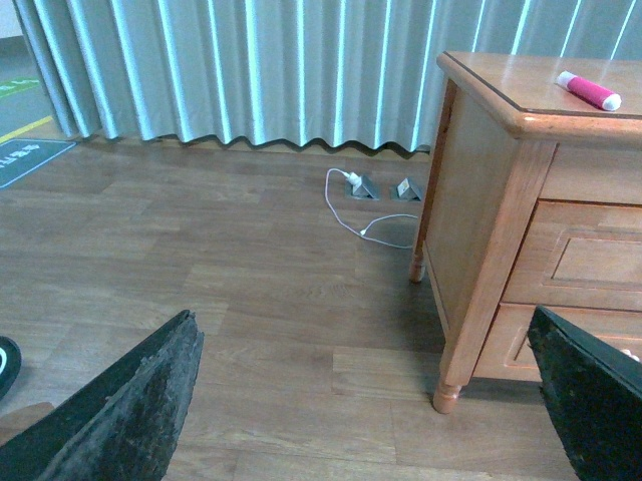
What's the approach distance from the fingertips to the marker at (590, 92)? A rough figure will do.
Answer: 35 cm.
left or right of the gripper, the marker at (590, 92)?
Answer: Right.
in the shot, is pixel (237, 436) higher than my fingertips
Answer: No.
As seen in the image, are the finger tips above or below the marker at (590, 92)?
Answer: Below.
